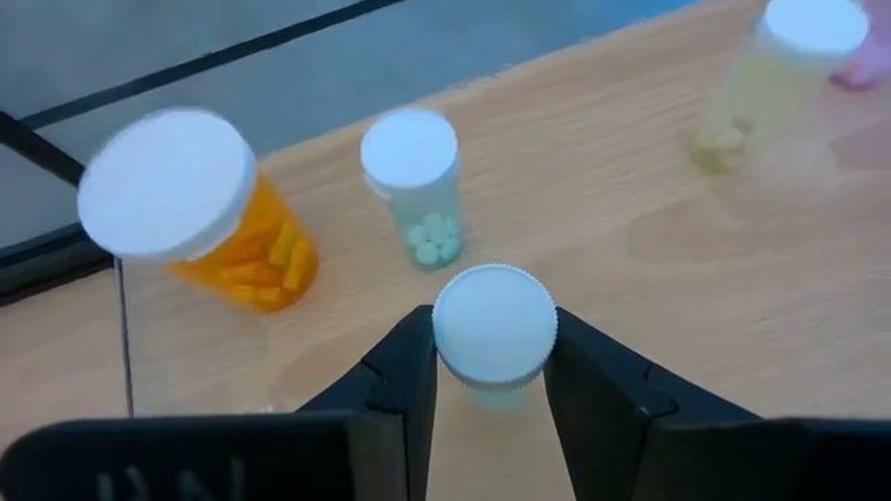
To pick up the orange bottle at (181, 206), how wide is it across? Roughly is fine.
~0.05 metres

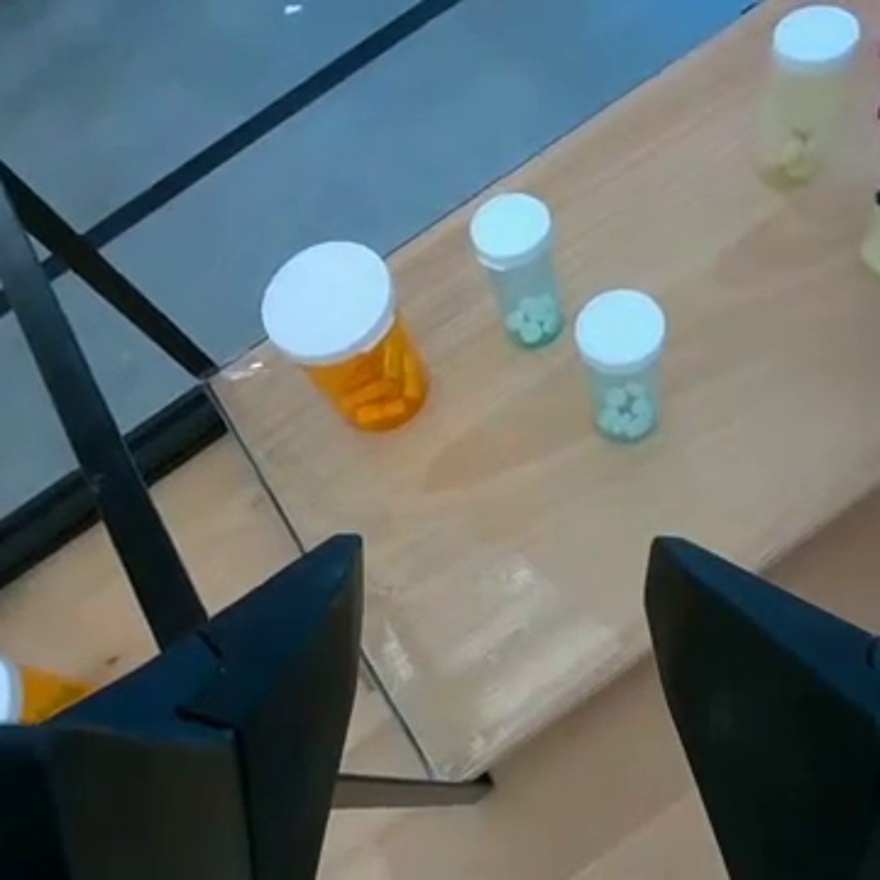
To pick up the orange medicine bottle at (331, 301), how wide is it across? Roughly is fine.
~0.04 metres

